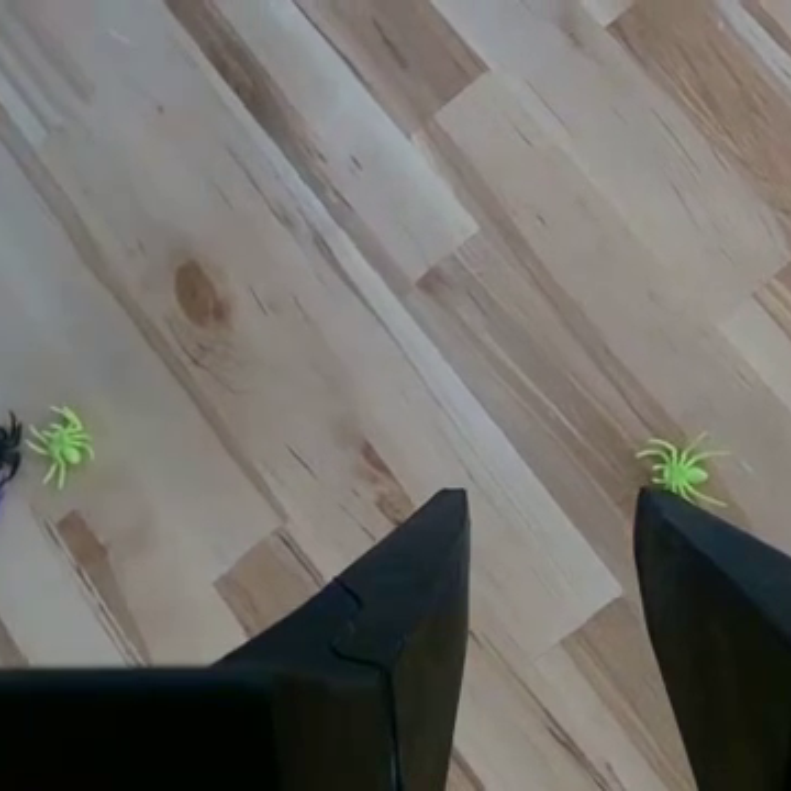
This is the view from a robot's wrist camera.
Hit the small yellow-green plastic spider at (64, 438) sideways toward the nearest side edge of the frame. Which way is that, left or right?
left

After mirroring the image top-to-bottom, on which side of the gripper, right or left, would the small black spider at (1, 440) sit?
left

